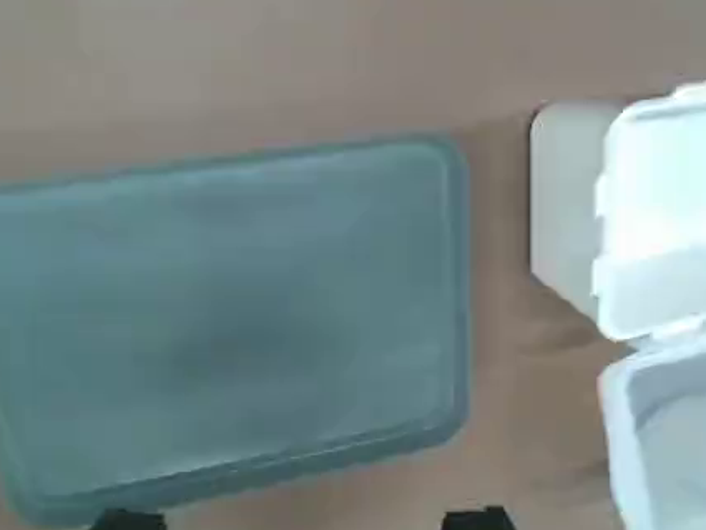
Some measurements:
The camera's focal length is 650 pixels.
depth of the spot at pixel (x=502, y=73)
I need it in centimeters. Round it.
around 46 centimeters
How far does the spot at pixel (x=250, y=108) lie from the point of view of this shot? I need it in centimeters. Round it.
around 42 centimeters
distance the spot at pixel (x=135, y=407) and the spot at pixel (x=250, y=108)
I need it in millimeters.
around 221 millimeters
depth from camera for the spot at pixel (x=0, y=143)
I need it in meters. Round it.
around 0.39 meters
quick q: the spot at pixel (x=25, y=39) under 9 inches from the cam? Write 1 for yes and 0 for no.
0
